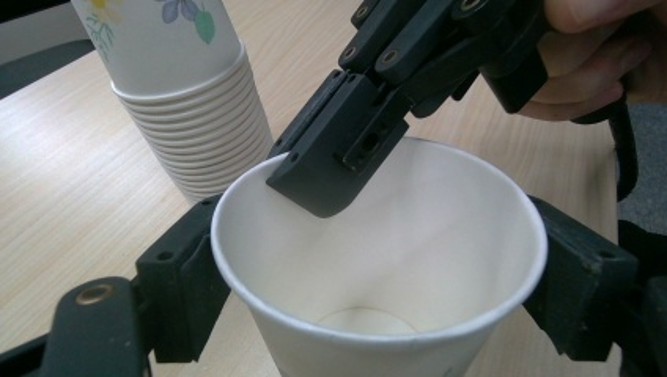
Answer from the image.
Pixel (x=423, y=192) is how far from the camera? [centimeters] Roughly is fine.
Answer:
10 cm
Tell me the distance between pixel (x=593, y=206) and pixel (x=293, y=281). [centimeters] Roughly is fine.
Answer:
21 cm
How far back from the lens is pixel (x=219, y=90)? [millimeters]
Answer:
173 mm
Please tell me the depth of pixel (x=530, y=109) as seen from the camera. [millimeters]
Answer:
142 mm
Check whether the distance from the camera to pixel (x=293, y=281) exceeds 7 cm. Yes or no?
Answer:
Yes
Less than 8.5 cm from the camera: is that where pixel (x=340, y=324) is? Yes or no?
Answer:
No
